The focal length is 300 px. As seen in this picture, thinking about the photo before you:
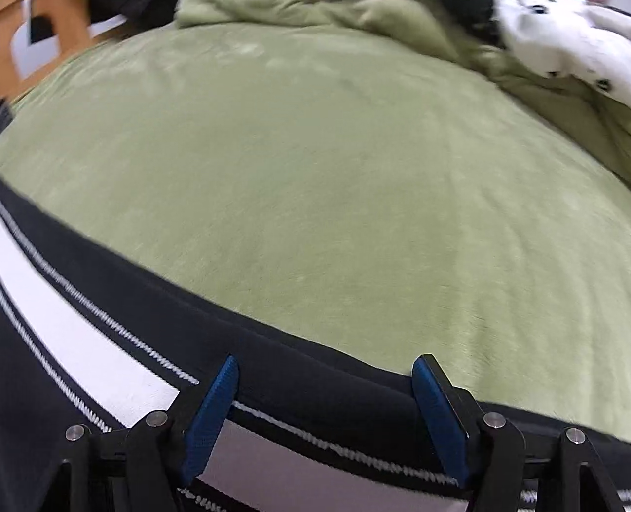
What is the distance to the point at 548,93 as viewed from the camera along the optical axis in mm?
312

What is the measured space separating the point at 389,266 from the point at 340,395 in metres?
0.07

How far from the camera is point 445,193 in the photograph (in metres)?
0.20

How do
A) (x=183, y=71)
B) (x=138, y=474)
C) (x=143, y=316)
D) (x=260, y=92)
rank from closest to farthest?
(x=138, y=474) → (x=143, y=316) → (x=260, y=92) → (x=183, y=71)

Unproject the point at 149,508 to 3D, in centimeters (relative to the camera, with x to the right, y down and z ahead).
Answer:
(-3.5, 5.0, 3.8)

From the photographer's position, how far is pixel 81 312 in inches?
5.05

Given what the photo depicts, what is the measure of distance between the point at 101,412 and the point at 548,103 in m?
0.59

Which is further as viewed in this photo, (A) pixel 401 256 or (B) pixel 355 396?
(A) pixel 401 256

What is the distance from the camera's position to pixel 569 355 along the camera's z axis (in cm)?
12.6

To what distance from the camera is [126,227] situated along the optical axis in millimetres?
168

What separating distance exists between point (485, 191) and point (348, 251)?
127 mm

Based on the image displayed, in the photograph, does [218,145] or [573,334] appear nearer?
[573,334]

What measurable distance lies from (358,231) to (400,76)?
0.27 metres

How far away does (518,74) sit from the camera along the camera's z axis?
0.33 meters

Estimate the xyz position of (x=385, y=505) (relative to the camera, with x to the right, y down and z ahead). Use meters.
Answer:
(0.027, 0.098, 0.088)

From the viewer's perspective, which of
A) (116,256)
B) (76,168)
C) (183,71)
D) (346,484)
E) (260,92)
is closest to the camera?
(346,484)

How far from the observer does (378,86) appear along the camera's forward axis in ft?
0.96

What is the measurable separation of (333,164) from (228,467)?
7.41 inches

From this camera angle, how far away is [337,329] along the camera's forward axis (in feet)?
0.45

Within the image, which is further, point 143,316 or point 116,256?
point 116,256

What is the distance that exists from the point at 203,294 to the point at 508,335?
16.1 cm

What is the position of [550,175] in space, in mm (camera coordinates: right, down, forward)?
(236, -88, 232)

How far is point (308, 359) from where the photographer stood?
4.78 inches
